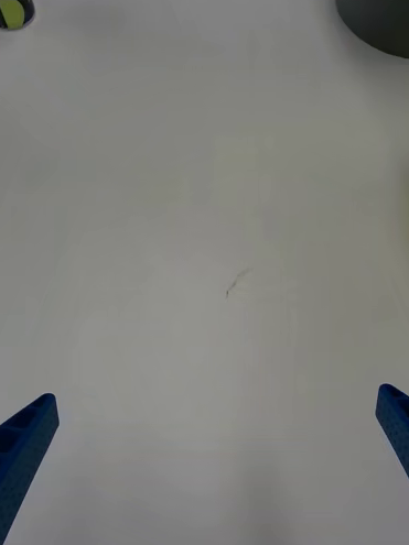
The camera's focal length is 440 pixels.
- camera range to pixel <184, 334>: 33.5 centimetres.
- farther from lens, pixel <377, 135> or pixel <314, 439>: Pixel <377, 135>.
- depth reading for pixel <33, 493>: 28.1 centimetres.
